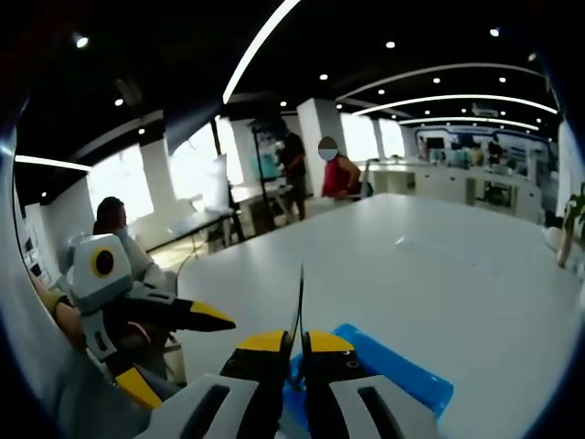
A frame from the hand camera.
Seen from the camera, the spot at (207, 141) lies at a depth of 3.4 meters.
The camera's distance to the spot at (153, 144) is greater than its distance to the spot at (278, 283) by 2.5 meters.
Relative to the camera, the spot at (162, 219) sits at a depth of 3.4 meters.
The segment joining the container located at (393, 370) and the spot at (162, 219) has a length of 4.4 meters.
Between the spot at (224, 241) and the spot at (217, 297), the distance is 1.7 meters.
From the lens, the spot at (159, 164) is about 3.1 meters away.
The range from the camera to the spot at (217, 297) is 0.4 meters.
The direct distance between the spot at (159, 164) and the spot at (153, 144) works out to 0.5 meters.
